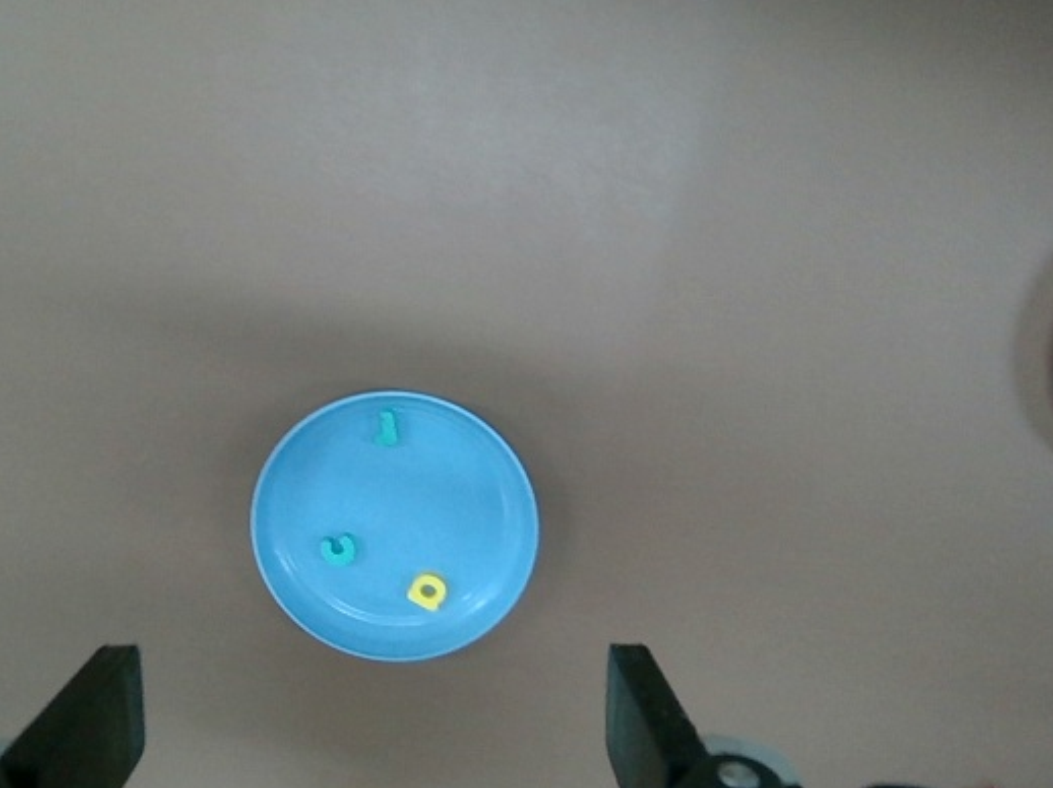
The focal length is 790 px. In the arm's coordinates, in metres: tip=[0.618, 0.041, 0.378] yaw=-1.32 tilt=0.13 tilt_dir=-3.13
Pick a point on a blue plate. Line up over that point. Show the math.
Blue plate: at (454, 488)
Going straight down, the gripper lands at: (428, 335)
Error right in the picture ≈ 0.016 m
Error up in the picture ≈ -0.108 m
Picture right, in the arm's axes = (cos(yaw), sin(yaw)) = (cos(-1.32), sin(-1.32)) = (0.248, -0.969)
Picture up, in the arm's axes = (-sin(yaw), cos(yaw)) = (0.969, 0.248)
Move = error right × picture right + error up × picture up = 0.016 × (0.248, -0.969) + (-0.108) × (0.969, 0.248) = (-0.101, -0.042) m
Goal = tip + move = (0.618, 0.041) + (-0.101, -0.042) = (0.517, -0.001) m
Length of the move = √((-0.101)² + (-0.042)²) = 0.109 m
Lined up before the move (within 0.02 m)? 0.109 ≥ 0.02, so no
